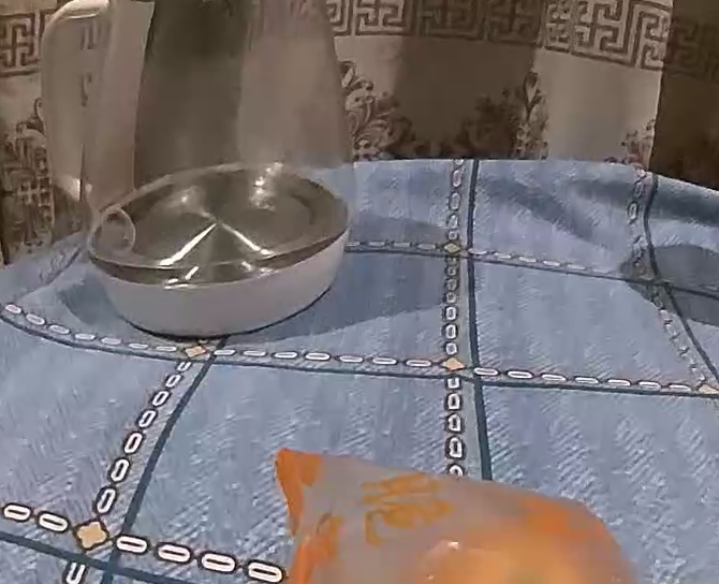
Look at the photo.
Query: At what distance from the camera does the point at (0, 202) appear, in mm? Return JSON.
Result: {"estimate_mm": 496}
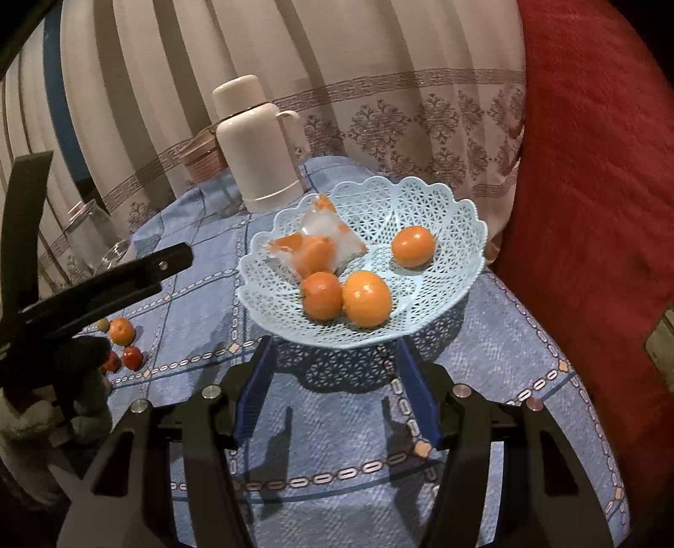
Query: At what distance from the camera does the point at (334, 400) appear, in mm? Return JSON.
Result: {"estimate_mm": 168}
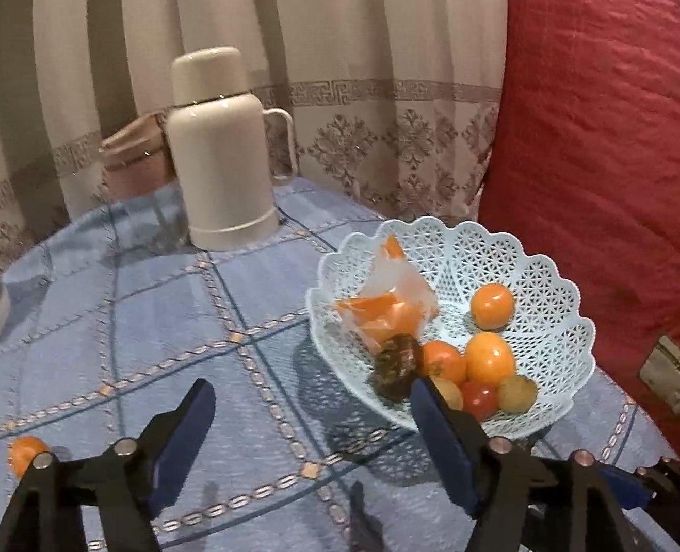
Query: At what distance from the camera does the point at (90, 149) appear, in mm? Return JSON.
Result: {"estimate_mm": 349}
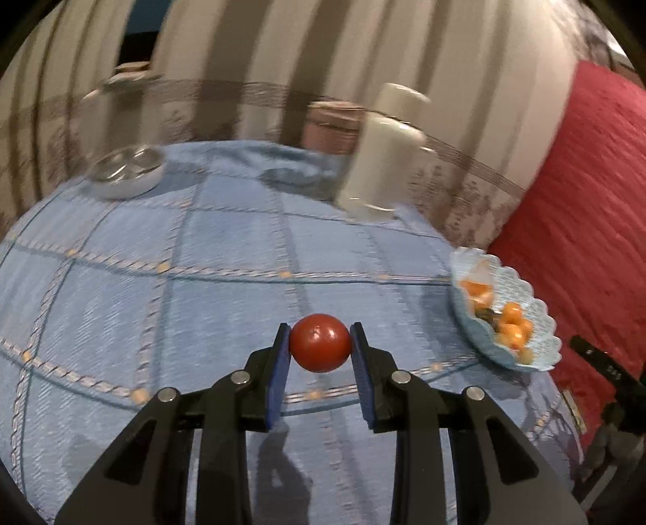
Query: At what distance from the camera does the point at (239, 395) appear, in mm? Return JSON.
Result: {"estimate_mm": 70}
